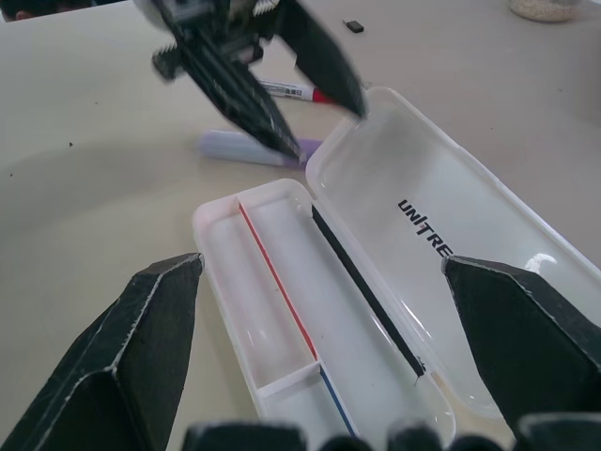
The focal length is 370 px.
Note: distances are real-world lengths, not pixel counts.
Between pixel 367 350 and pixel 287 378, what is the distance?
49mm

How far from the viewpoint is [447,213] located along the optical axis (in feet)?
0.679

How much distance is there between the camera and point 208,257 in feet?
0.826

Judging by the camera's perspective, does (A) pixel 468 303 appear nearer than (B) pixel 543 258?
Yes

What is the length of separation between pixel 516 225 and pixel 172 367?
0.170 m

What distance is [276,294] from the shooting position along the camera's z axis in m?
0.238

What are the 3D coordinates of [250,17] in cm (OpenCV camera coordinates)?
(-2.6, -11.4, 20.1)

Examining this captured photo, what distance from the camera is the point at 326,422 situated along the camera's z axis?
193mm

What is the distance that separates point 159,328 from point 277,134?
13.4 cm

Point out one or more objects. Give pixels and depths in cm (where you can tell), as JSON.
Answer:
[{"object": "red marker", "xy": [286, 89]}, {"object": "tray", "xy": [225, 243], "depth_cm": 26.2}, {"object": "lavender highlighter", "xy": [245, 147]}]

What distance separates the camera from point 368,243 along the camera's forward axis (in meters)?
0.242

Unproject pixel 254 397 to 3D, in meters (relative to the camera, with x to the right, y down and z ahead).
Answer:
(-0.023, 0.092, 0.199)

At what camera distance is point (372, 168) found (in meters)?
0.244

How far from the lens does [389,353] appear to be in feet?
0.701

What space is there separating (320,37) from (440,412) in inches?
8.36

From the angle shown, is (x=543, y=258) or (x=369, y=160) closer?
(x=543, y=258)

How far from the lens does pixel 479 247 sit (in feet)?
0.632

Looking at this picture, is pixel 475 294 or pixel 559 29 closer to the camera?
pixel 475 294
